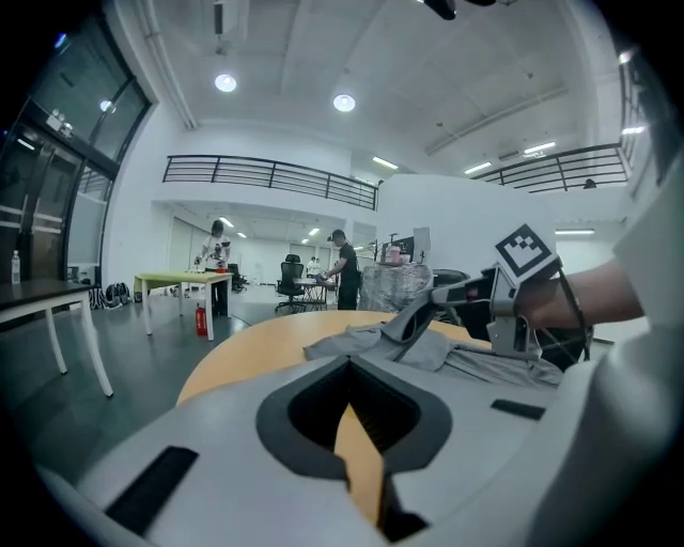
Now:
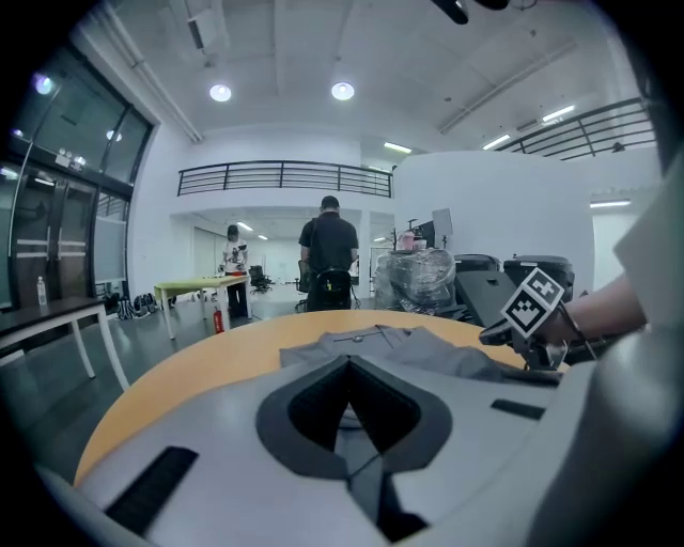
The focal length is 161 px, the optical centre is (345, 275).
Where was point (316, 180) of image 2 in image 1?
[306, 184]
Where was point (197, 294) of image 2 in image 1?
[170, 288]
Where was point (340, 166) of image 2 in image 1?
[330, 174]
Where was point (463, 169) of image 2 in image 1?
[445, 193]
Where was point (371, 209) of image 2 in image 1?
[355, 219]
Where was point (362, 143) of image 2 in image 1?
[353, 155]
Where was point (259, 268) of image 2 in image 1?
[235, 267]
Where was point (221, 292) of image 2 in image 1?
[207, 288]
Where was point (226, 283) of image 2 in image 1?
[211, 280]
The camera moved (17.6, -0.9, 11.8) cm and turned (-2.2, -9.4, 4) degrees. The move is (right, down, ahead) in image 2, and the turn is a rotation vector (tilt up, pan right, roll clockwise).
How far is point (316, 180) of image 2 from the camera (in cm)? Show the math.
Match in image 1: (306, 184)
Lens distortion: too large to triangulate
Estimated depth ≈ 387.2 cm
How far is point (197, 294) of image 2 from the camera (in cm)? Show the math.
Match in image 1: (170, 288)
Lens distortion: too large to triangulate
Estimated depth ≈ 403.1 cm
